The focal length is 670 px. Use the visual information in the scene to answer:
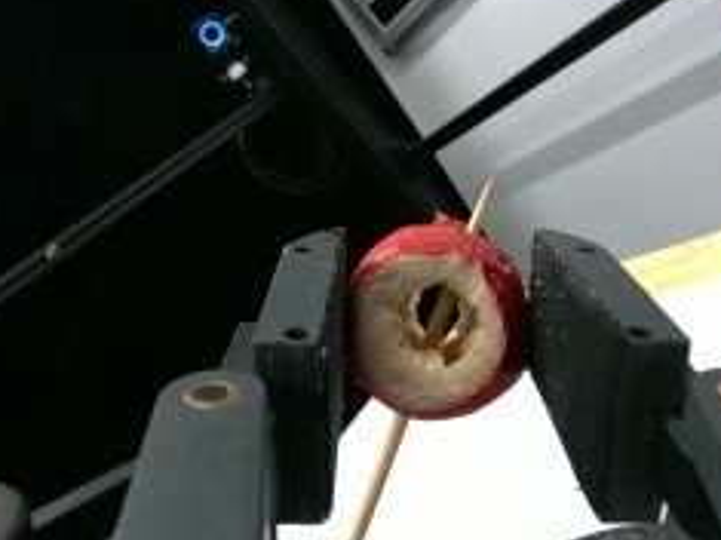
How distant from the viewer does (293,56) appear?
4.898ft

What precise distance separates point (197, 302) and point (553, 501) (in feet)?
3.880

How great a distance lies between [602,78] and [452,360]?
5.095ft

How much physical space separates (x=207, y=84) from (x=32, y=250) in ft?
1.743

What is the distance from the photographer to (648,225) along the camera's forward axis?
1635 mm

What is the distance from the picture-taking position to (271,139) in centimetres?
159.3

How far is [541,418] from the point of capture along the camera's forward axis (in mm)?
414

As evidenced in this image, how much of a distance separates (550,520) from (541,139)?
1455mm

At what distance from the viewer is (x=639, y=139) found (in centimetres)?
152.1

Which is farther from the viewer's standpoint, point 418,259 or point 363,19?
point 363,19

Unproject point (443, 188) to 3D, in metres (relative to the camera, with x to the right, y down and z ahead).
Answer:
(0.201, -0.197, 1.600)

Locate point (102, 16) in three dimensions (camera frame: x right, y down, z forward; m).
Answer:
(-0.553, -0.545, 1.430)

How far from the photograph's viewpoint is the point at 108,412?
130.3cm

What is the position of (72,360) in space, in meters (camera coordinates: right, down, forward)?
(-0.543, 0.170, 1.282)

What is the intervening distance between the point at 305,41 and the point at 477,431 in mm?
1234

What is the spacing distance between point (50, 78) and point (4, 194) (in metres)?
0.263

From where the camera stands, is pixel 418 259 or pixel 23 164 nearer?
pixel 418 259

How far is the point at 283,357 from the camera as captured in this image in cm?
7.4

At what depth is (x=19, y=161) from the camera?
129.9cm

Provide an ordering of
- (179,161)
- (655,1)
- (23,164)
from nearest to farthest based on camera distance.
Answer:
(655,1) → (23,164) → (179,161)

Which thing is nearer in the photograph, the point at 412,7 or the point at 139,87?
the point at 139,87

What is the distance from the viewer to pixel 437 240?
10.3cm

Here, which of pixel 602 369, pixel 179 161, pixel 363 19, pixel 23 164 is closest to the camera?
pixel 602 369
